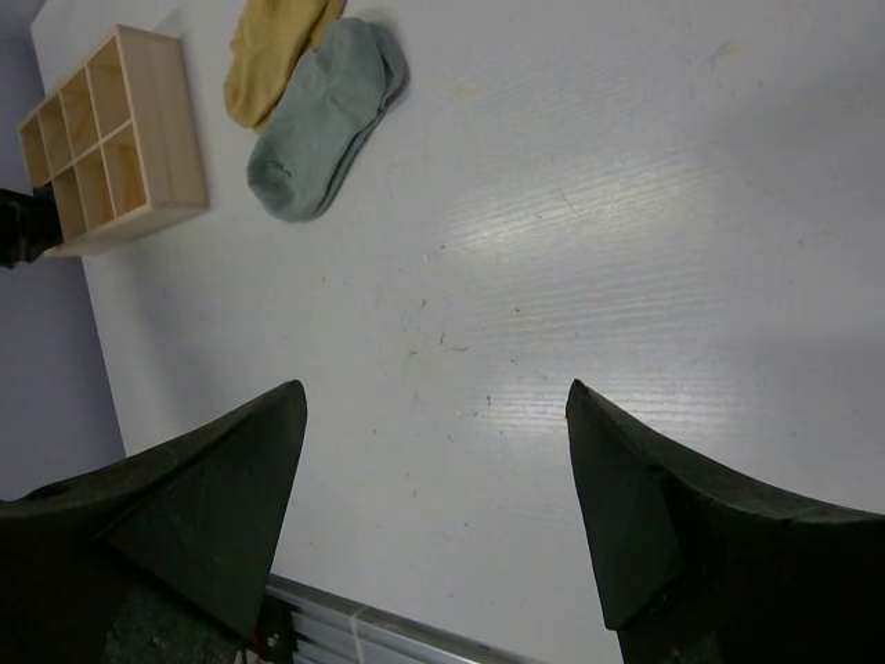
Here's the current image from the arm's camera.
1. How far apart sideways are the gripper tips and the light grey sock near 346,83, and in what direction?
Left by 0.067 m.
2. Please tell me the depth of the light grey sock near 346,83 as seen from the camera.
About 0.355 m.
